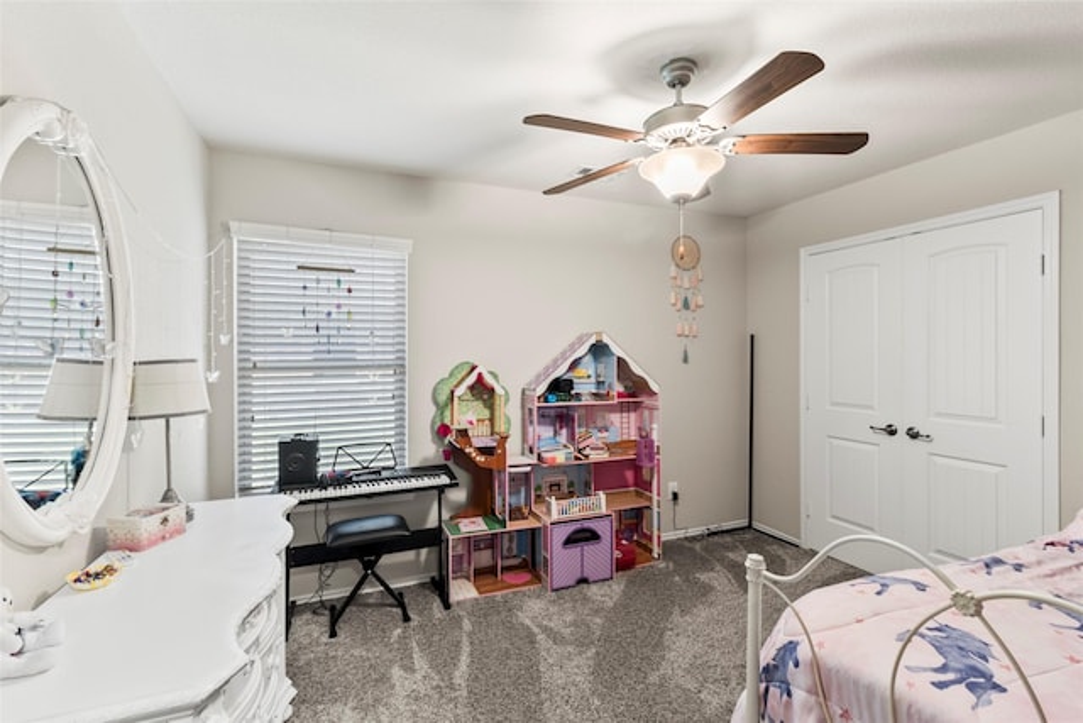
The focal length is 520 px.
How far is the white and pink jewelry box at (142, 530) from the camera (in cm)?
153.2
